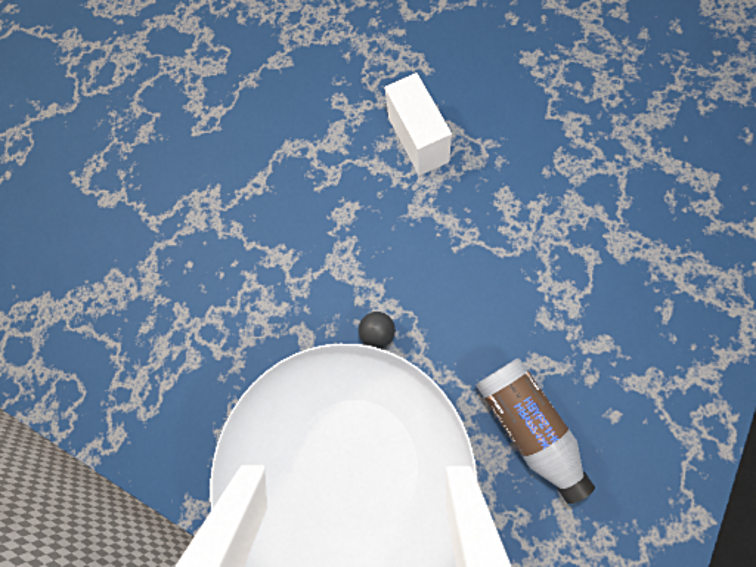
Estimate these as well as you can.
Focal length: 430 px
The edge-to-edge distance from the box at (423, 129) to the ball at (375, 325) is 7.0 inches.
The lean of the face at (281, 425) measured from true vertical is 54°.
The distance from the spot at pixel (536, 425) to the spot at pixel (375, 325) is 7.0 inches.
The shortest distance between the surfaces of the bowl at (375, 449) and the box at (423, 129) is 8.8 inches.
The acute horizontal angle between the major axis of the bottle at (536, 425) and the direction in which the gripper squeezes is 59°.
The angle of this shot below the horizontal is 73°.
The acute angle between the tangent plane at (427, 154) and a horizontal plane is 90°.
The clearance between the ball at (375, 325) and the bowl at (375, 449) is 0.7 inches.
